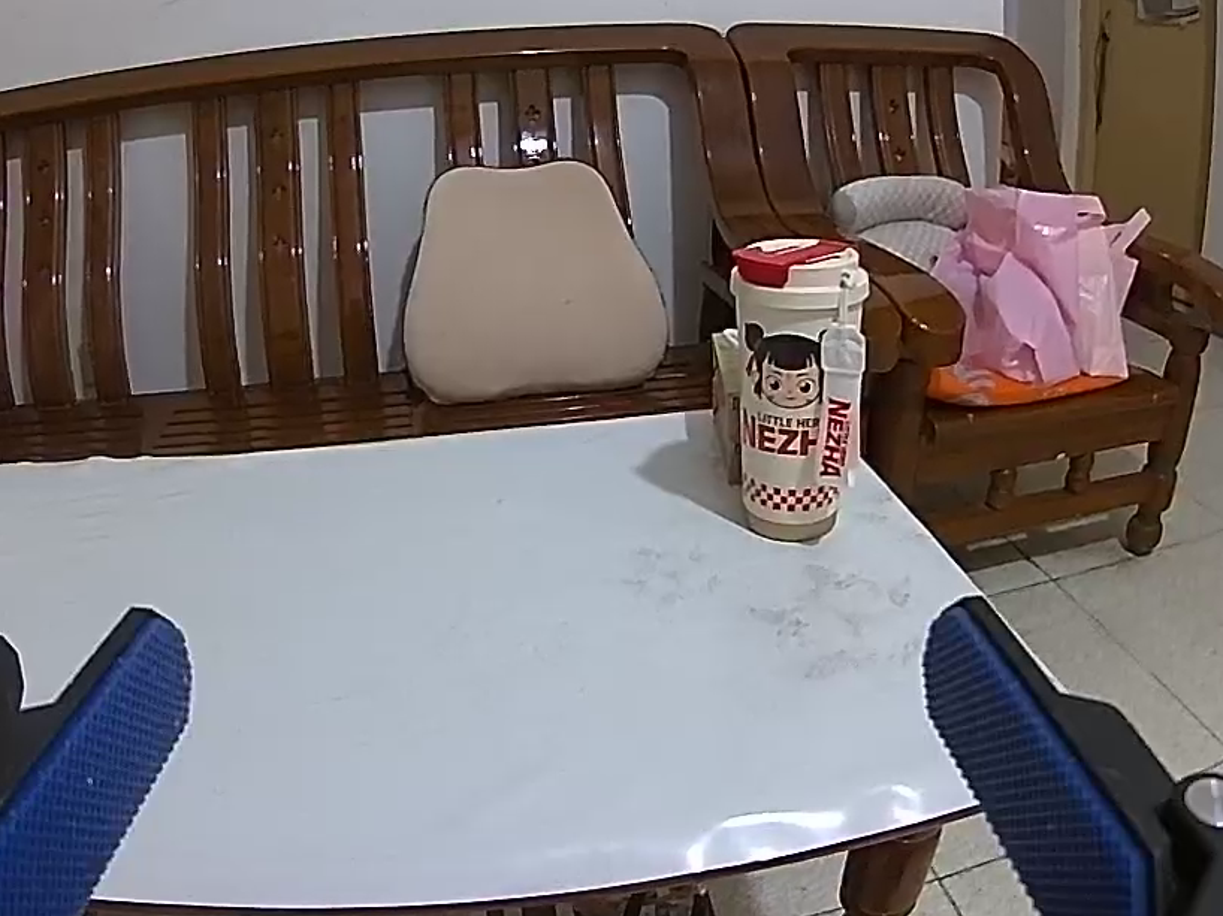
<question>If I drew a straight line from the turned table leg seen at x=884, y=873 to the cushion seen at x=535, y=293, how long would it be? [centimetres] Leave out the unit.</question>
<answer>109.8</answer>
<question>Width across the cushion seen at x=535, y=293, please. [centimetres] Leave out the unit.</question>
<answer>38.7</answer>
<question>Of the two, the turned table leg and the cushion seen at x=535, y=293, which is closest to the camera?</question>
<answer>turned table leg</answer>
